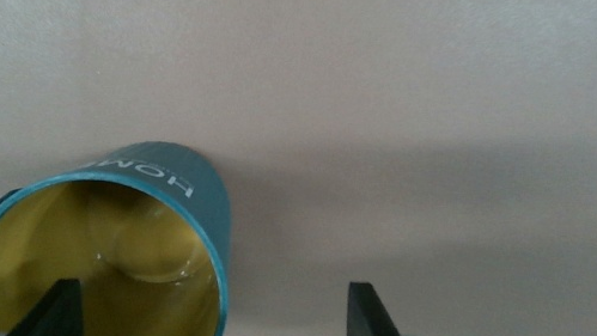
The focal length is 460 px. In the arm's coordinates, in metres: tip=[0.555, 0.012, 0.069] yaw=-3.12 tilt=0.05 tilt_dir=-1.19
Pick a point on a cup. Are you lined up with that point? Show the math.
Cup: pixel (122, 279)
Going straight down, the gripper lands at: (218, 293)
Error right in the picture ≈ -0.053 m
Error up in the picture ≈ -0.022 m (measured parallel to the ground, though from here the point appears above the landing spot)
Picture right, in the arm's axes = (cos(yaw), sin(yaw)) = (cos(-3.12), sin(-3.12)) = (-1.000, -0.022)
Picture up, in the arm's axes = (-sin(yaw), cos(yaw)) = (0.022, -1.000)
Move = error right × picture right + error up × picture up = -0.053 × (-1.000, -0.022) + (-0.022) × (0.022, -1.000) = (0.053, 0.023) m
Target = tip + move = (0.555, 0.012) + (0.053, 0.023) = (0.608, 0.035) m
Length of the move = √(0.053² + 0.023²) = 0.058 m
Lined up (within 0.02 m)? 0.058 ≥ 0.02, so no
